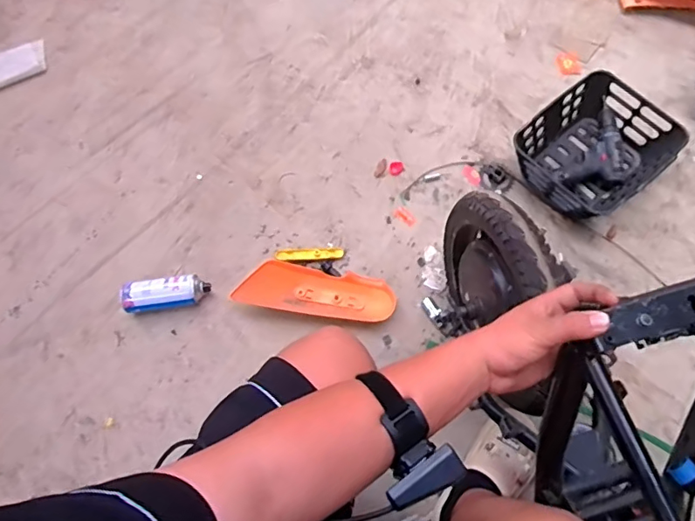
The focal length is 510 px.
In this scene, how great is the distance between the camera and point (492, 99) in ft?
4.497

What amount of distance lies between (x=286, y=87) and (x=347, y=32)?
25.6 cm

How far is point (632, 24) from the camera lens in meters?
1.444

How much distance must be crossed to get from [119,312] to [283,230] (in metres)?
0.410

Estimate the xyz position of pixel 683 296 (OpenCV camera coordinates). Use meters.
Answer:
(0.306, 0.033, 0.465)

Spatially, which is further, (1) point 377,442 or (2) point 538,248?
(2) point 538,248

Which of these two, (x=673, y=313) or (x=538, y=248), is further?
(x=538, y=248)

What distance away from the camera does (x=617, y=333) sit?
0.450 m

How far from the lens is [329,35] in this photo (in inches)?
57.70

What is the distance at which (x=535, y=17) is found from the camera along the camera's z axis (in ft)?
4.874

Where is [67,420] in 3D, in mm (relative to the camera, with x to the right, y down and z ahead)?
(-576, 328, 1051)

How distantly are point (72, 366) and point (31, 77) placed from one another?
808 mm

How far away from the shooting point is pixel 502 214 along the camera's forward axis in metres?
0.787

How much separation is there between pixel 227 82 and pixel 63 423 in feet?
3.042

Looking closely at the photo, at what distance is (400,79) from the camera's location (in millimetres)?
1399

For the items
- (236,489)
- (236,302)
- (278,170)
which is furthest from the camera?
(278,170)

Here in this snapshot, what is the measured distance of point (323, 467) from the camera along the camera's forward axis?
0.409m

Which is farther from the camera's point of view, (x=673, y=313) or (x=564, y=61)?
(x=564, y=61)

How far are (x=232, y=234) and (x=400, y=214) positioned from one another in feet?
1.328

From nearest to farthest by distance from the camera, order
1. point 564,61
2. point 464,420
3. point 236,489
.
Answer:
point 236,489, point 464,420, point 564,61

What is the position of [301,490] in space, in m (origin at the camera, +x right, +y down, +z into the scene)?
(-0.036, 0.179, 0.397)

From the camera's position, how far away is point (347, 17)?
148.8cm

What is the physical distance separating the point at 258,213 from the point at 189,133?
30.1 centimetres
